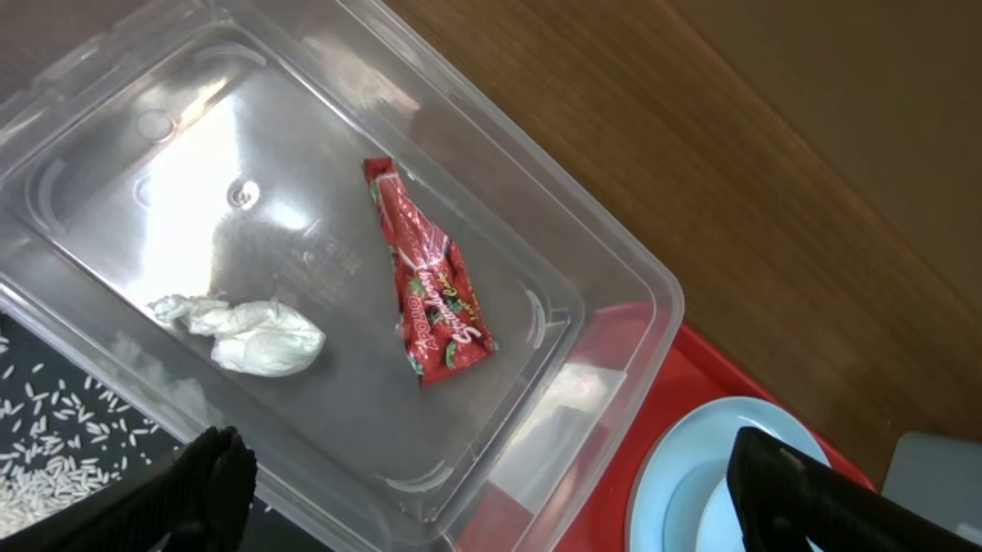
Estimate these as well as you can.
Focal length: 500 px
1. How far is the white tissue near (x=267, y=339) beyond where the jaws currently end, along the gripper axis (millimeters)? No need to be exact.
137 millimeters.
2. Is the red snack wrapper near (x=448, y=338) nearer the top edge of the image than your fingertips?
Yes.
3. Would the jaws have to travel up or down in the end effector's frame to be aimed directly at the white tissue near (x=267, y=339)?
Down.
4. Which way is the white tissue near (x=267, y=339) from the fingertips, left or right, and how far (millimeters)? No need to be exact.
111 millimeters to the left.
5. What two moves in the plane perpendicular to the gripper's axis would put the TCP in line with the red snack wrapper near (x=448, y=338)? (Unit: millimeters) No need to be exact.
26 millimeters to the left / 90 millimeters down.
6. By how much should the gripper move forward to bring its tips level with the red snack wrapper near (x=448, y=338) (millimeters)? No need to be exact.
180 millimeters.
